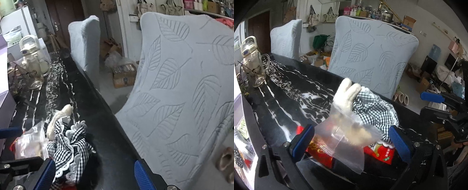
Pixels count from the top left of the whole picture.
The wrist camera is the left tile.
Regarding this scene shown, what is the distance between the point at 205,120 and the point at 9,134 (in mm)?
424

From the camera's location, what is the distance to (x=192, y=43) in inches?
13.72

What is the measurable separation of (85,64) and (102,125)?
0.388 m

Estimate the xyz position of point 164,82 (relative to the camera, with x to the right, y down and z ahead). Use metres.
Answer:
(0.152, -0.042, 0.428)

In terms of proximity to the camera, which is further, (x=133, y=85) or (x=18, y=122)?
(x=133, y=85)

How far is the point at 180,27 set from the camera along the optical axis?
15.13 inches

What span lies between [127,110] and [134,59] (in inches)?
65.44

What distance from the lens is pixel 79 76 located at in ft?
1.547

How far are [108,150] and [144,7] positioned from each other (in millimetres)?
2042

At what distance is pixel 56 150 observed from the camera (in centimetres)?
16.1

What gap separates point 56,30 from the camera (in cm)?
322.3

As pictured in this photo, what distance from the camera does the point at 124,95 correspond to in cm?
165.3

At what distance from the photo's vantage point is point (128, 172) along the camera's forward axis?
0.177 metres

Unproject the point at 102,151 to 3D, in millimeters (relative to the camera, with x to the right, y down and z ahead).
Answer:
(-22, 90, 211)

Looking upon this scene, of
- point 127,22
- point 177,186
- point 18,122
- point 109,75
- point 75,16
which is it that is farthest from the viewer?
point 75,16

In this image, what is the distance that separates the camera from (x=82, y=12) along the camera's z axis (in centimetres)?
328.4

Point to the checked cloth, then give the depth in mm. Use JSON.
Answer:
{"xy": [70, 147], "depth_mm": 159}

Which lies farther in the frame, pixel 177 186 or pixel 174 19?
pixel 174 19
